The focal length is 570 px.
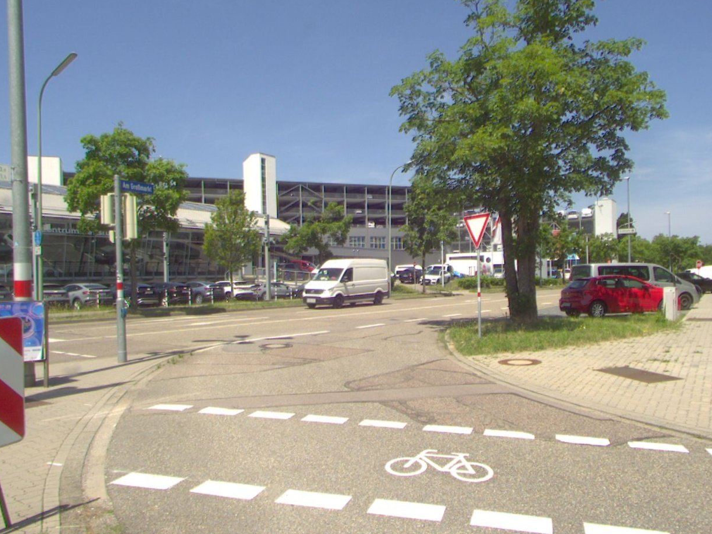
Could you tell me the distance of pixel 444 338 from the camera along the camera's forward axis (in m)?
14.7

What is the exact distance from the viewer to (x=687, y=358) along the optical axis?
10091 mm

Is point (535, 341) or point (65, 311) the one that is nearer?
point (535, 341)

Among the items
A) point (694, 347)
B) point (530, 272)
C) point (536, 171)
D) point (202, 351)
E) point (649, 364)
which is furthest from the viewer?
point (530, 272)

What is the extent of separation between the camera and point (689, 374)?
8809mm

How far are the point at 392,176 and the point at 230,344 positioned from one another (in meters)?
28.6

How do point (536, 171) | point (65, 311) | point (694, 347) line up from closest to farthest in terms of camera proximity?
point (694, 347) < point (536, 171) < point (65, 311)

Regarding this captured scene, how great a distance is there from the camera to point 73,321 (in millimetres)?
22370

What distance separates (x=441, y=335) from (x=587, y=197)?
5293 millimetres

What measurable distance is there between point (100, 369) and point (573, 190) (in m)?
11.1

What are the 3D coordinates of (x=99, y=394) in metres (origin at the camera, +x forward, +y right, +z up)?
(7.93, -3.55, -1.70)

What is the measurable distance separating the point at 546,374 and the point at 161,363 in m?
6.80

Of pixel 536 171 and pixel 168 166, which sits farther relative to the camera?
pixel 168 166

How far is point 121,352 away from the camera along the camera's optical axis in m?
12.8

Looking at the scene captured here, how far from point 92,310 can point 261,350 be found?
726 inches

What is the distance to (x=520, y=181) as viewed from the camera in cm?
1325

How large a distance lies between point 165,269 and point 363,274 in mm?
31979

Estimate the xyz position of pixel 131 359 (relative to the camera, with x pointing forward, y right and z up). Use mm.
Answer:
(11338, -4442, -1773)

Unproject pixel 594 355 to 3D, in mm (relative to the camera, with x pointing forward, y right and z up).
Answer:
(10877, 4539, -1634)

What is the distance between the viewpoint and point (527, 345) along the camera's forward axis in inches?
476

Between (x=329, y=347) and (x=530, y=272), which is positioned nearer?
(x=329, y=347)

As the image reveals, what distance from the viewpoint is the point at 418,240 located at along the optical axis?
145 feet

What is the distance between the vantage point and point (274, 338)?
50.7 ft
